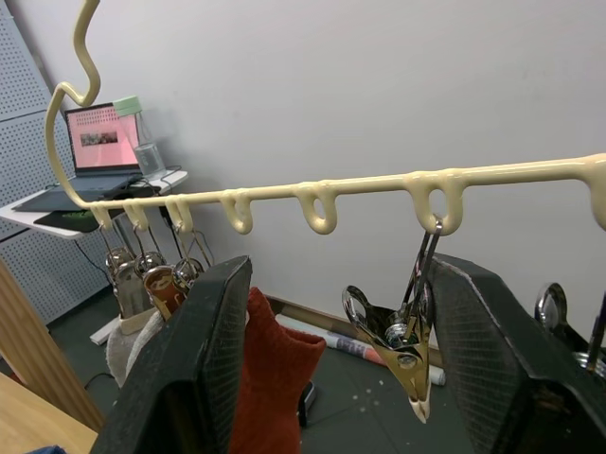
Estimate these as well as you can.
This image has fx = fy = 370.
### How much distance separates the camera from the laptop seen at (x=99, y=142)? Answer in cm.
121.5 cm.

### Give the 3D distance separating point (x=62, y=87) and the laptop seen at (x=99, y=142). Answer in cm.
123.1 cm.

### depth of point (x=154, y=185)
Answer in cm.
106.7 cm.

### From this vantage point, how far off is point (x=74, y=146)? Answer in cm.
127.1 cm.

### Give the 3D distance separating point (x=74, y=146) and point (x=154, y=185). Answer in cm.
44.9 cm.

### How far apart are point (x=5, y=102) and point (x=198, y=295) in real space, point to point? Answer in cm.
169.3 cm.

